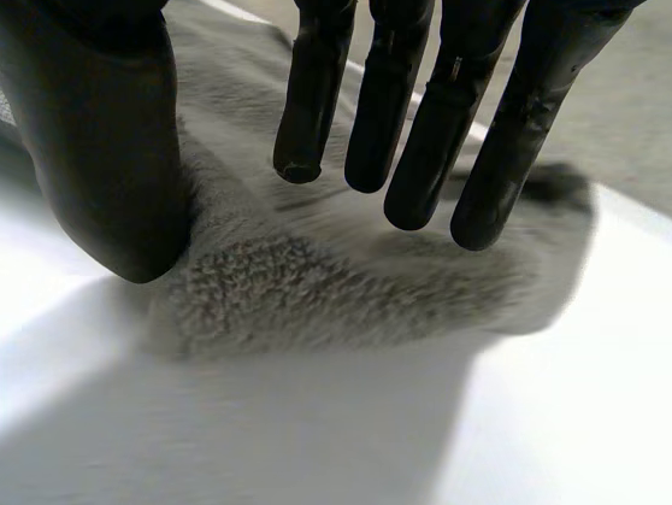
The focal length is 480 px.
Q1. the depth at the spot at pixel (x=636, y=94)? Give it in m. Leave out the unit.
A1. 0.512

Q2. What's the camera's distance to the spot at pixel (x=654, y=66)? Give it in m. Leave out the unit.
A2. 0.497

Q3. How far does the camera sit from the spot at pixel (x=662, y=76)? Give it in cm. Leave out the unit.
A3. 49.7

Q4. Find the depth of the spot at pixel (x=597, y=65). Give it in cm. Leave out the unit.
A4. 51.7

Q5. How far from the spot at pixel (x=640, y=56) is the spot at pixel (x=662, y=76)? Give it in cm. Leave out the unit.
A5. 3.2

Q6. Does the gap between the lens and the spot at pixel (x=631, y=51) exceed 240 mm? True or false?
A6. True

